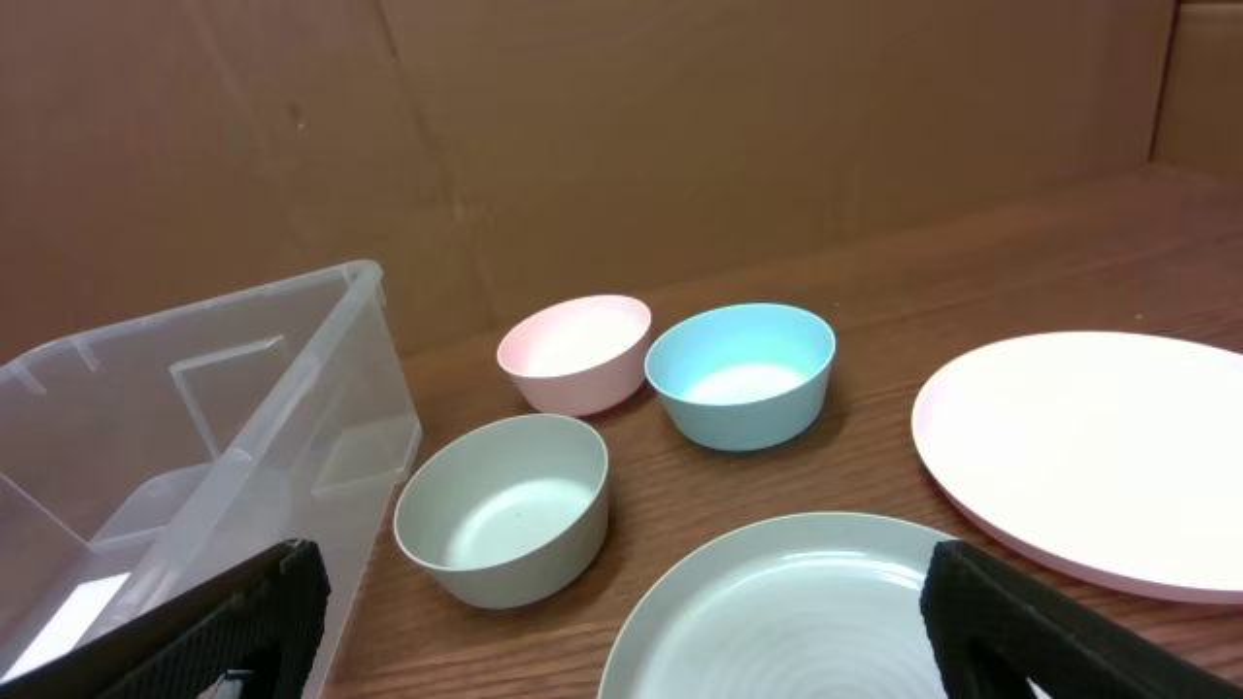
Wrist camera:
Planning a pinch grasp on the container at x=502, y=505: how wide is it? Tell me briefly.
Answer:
Around 11.6 centimetres, I'd say.
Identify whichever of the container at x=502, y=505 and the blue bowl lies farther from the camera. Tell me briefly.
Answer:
I think the blue bowl.
